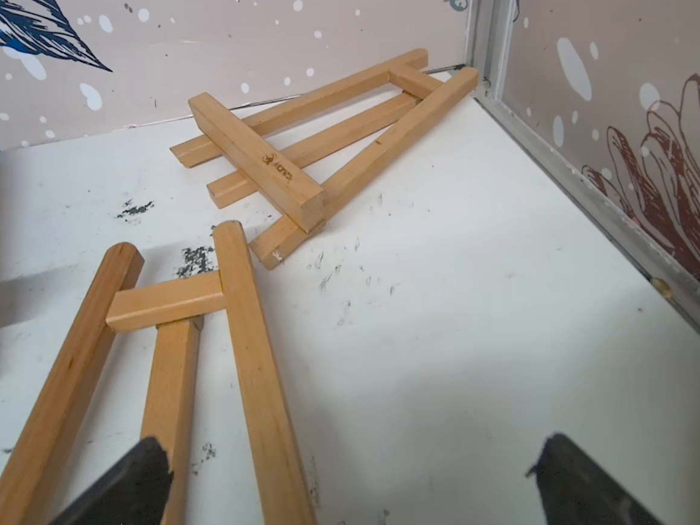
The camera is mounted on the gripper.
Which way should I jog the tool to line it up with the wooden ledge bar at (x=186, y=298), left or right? left
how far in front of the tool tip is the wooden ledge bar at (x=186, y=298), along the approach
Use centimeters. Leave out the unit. 12.4
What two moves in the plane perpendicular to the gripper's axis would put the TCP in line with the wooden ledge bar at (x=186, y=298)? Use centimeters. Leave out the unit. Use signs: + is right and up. [-9.6, -4.8]
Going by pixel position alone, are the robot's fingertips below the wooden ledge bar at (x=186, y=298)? yes
